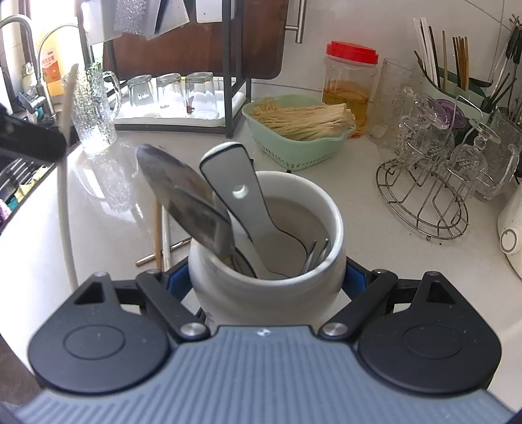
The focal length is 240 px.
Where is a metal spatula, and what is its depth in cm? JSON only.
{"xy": [183, 198], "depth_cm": 7.8}
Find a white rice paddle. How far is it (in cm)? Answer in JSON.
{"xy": [241, 195], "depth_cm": 10.5}
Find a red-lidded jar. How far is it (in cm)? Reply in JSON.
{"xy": [351, 87], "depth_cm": 36.5}
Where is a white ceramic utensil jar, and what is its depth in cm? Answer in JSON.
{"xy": [268, 287], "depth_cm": 8.1}
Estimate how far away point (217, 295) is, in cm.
9.0
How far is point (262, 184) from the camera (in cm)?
12.5
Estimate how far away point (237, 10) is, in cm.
30.4
